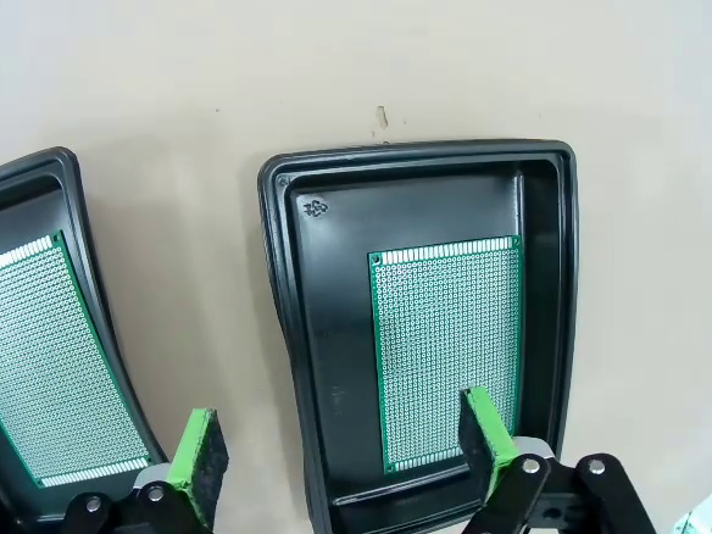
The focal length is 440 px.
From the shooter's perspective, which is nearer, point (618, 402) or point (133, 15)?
point (133, 15)

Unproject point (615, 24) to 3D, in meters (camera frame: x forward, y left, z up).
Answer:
(0.211, -0.161, 0.151)

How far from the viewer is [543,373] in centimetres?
21.4

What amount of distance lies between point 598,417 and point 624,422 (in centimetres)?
3.7

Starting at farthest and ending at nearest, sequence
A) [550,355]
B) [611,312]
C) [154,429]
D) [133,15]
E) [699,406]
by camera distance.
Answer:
[699,406], [611,312], [550,355], [154,429], [133,15]

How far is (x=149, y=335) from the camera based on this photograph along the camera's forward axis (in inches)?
6.96

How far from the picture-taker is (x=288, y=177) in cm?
16.4

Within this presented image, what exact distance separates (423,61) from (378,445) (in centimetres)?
19.1

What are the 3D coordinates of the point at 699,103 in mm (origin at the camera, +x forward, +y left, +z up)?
(242, -257, 124)

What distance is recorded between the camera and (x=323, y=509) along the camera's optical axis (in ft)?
0.622

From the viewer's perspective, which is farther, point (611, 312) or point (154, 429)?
point (611, 312)

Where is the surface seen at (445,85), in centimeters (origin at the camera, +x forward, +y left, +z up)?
(19.1, -4.2, 8.5)

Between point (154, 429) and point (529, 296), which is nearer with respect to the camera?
point (154, 429)

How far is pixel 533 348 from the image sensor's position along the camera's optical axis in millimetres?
220

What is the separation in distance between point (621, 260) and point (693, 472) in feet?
1.006

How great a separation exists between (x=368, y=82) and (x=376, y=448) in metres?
0.178

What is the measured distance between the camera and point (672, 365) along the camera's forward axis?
0.275 metres

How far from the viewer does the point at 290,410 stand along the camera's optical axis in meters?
0.200

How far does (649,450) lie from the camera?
11.41 inches

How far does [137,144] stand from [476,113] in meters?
0.154

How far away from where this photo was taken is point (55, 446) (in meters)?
0.171

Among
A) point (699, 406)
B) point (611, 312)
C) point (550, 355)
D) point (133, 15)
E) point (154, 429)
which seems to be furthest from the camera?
point (699, 406)

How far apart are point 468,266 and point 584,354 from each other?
107mm
